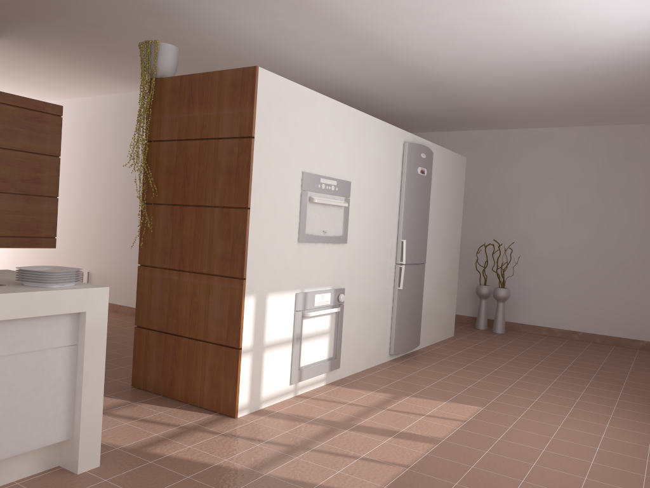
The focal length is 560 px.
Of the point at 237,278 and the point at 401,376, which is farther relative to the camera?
the point at 401,376

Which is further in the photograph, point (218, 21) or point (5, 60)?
point (5, 60)

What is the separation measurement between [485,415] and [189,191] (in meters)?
2.32

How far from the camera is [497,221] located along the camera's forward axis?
7.11m

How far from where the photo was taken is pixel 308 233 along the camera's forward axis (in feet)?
12.1

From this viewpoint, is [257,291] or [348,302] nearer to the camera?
[257,291]

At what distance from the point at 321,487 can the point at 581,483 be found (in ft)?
4.07

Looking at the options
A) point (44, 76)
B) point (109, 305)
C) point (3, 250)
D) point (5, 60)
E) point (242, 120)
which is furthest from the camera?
point (3, 250)

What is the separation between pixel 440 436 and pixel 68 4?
362 cm

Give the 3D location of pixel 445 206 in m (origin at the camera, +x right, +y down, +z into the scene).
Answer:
(1.25, -0.39, 5.83)

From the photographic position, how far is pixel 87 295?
2.39 metres

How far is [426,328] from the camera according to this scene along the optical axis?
5.61 m

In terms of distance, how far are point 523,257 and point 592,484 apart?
15.0 ft

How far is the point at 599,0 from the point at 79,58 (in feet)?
13.8

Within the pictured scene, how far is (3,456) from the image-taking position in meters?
2.17

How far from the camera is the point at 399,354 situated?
5.09 metres

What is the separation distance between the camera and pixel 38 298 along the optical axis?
7.22 feet

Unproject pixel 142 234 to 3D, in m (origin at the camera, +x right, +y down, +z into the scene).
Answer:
(-1.18, -0.06, 3.64)

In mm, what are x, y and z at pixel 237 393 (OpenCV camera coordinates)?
(-498, 849, 3212)

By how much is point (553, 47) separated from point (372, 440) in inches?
117

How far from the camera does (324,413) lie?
3.39 metres

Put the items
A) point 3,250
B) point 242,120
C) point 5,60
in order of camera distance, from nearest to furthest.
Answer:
point 242,120 < point 5,60 < point 3,250

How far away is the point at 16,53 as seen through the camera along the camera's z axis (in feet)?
16.6
